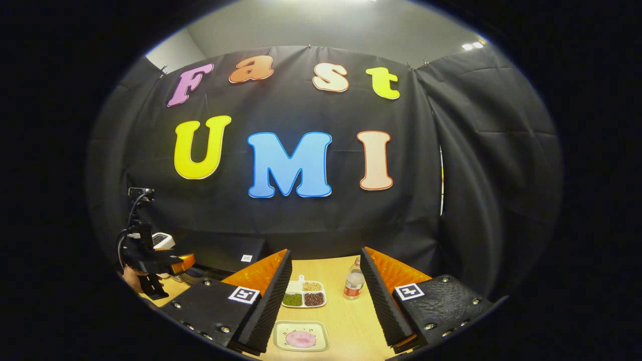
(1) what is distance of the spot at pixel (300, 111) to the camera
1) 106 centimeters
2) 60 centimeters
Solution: 2
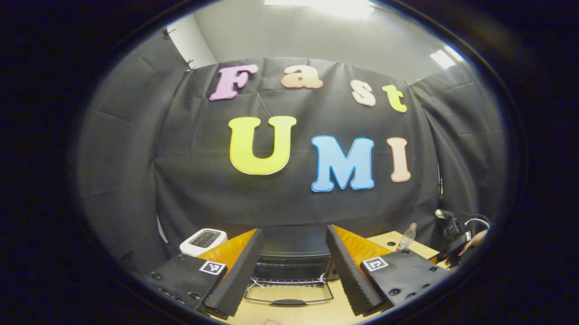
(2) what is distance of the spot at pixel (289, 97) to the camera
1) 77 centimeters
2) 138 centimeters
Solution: 1
